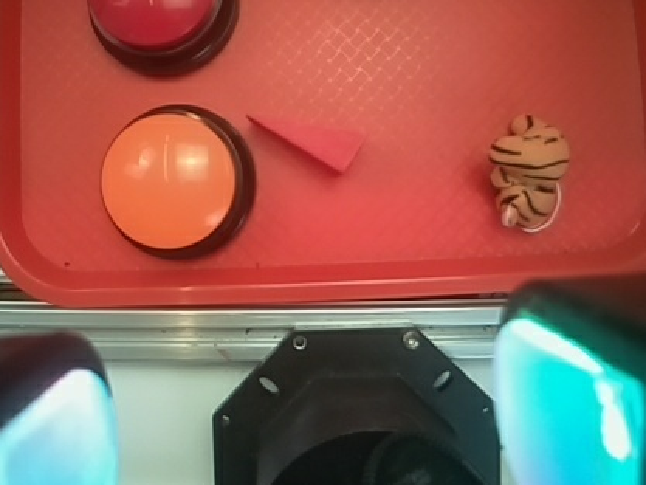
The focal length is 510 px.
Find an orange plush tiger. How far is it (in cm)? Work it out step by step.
Pixel: (529, 158)
Edge pixels: (513, 225), (537, 119)
Size in the image = sqrt((537 - 513)^2 + (225 - 119)^2) = 109 px
Actual size ≈ 6.0 cm
Depth = focal length * actual size / size in the image = 510 * 6.0 / 109 = 28.1 cm
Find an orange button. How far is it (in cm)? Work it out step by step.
Pixel: (171, 180)
Edge pixels: (106, 203), (239, 156)
Size in the image = sqrt((239 - 106)^2 + (203 - 156)^2) = 141 px
Actual size ≈ 7.4 cm
Depth = focal length * actual size / size in the image = 510 * 7.4 / 141 = 26.8 cm
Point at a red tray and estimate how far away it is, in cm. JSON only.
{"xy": [425, 64], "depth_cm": 30.5}
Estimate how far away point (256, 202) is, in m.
0.299
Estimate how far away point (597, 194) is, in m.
0.301
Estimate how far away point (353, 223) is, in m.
0.299
